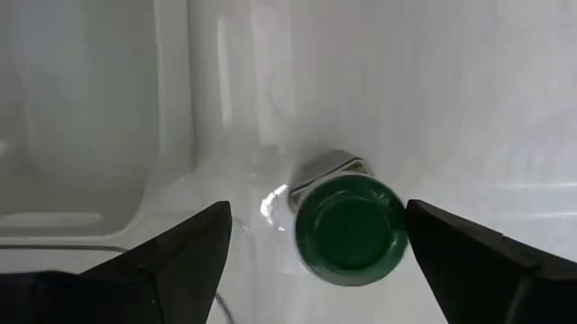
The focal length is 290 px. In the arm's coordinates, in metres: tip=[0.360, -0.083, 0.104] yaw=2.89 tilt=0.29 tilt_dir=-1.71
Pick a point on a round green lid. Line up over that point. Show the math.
Round green lid: pixel (349, 232)
Going straight down, the gripper lands at: (319, 213)
Error right in the picture ≈ 0.011 m
Error up in the picture ≈ -0.006 m
Picture right, in the arm's axes = (cos(yaw), sin(yaw)) = (cos(2.89), sin(2.89)) = (-0.969, 0.249)
Picture up, in the arm's axes = (-sin(yaw), cos(yaw)) = (-0.249, -0.969)
Move = error right × picture right + error up × picture up = 0.011 × (-0.969, 0.249) + (-0.006) × (-0.249, -0.969) = (-0.009, 0.009) m
Goal = tip + move = (0.360, -0.083) + (-0.009, 0.009) = (0.351, -0.074) m
Length of the move = √((-0.009)² + 0.009²) = 0.013 m
Lined up to begin with (within 0.02 m)? 0.013 < 0.02, so yes
